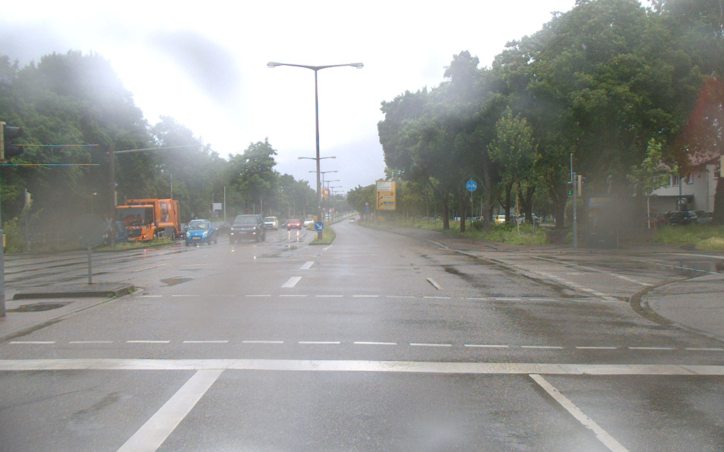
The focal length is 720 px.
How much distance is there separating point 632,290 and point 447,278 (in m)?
4.42

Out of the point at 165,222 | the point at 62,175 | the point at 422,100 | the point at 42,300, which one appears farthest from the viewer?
the point at 62,175

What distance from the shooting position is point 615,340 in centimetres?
915

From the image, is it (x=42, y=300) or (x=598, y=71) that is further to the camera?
(x=598, y=71)

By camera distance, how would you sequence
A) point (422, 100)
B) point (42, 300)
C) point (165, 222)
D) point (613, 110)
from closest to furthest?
point (42, 300), point (613, 110), point (165, 222), point (422, 100)

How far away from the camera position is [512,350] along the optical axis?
860 cm

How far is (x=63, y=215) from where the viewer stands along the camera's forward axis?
74.9 m

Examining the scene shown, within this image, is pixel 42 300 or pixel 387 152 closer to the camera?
pixel 42 300

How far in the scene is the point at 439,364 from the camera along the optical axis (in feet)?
25.1

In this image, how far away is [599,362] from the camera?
7.92 metres

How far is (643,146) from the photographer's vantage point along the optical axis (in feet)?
145

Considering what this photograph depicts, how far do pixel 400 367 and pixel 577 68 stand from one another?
155ft

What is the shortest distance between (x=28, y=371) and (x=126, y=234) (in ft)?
145

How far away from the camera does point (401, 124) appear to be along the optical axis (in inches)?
2375

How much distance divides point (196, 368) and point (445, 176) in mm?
52805

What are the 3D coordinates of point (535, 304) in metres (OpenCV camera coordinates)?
(3.18, 1.38, 13.15)

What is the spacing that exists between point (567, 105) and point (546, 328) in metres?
41.8

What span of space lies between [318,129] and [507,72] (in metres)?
13.9

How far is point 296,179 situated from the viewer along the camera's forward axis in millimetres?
41537

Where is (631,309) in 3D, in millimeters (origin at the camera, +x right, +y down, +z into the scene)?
(4809, 1428, 12686)

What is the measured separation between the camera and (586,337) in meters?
9.63

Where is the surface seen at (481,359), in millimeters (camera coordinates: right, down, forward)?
(1339, 1425, 8013)

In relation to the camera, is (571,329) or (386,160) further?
(386,160)
